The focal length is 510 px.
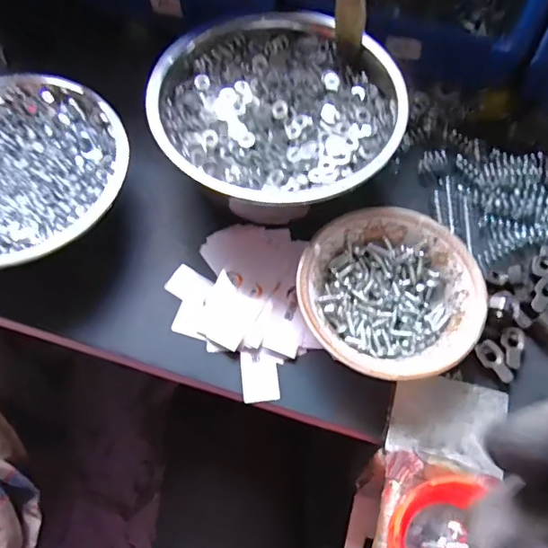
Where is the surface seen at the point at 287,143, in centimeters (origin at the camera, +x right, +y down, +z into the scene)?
(1.0, -9.7, 37.6)

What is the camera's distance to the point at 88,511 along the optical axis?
799 mm

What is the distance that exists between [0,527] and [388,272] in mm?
386

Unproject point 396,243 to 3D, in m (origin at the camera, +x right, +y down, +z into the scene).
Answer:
(0.090, -0.022, 0.371)

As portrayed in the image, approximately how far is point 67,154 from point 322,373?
25.4 cm

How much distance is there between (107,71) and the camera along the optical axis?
524mm

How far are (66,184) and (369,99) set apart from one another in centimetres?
23.7

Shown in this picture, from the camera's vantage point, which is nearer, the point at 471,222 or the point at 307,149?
the point at 307,149

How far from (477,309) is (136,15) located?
1.427ft

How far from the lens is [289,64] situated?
1.325 feet

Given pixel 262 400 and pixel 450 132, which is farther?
pixel 450 132

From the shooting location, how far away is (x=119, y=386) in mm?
874

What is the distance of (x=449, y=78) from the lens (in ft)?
1.470

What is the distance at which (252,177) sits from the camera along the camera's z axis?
35.7 cm

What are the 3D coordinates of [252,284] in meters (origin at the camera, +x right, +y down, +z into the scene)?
(-0.016, 0.008, 0.379)

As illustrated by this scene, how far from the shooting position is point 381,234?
1.209ft

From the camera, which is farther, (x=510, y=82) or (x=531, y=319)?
(x=510, y=82)

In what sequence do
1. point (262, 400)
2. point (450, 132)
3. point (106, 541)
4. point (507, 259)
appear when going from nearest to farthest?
point (262, 400) → point (507, 259) → point (450, 132) → point (106, 541)

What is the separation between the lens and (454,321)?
0.339 metres

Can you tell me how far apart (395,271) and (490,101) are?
0.651 ft

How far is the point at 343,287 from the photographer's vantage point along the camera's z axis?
35.3 centimetres

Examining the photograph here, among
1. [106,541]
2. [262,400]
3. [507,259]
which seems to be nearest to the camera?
[262,400]

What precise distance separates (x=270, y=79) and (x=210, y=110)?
0.054m
